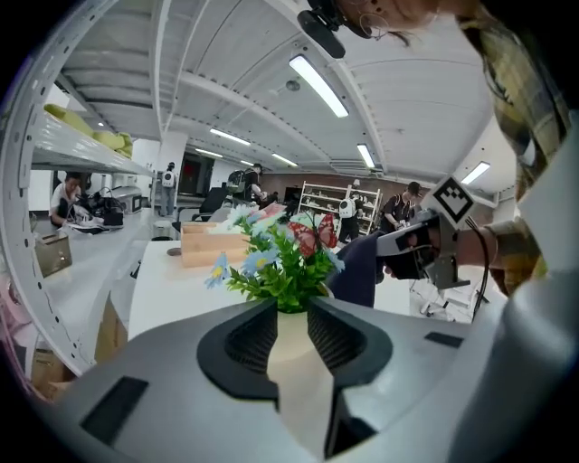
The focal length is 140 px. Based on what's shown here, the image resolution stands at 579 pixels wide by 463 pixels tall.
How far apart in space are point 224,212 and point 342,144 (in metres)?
3.65

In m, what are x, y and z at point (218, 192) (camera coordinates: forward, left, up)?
(1.724, 1.020, 0.548)

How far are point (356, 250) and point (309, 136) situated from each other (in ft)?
13.33

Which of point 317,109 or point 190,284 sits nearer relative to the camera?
point 190,284

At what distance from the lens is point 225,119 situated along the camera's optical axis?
9.515ft

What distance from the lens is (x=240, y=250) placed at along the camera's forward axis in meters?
0.35

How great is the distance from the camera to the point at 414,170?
9.986 feet

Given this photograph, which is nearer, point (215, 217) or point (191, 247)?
point (191, 247)

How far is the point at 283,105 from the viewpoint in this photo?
217.1 cm

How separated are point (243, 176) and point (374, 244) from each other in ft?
8.24

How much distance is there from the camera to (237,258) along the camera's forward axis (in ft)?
1.14

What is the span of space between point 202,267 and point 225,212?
3.080 feet

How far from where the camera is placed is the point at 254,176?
2419 mm

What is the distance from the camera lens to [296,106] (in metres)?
2.14

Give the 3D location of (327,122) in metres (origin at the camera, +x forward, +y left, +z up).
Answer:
(2.476, -0.781, 2.389)

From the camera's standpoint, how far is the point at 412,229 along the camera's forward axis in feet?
0.52

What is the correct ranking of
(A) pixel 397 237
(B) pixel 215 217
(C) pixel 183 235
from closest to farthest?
(A) pixel 397 237 → (C) pixel 183 235 → (B) pixel 215 217

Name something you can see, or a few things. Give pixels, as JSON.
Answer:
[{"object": "small cream flower pot", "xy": [292, 336]}]
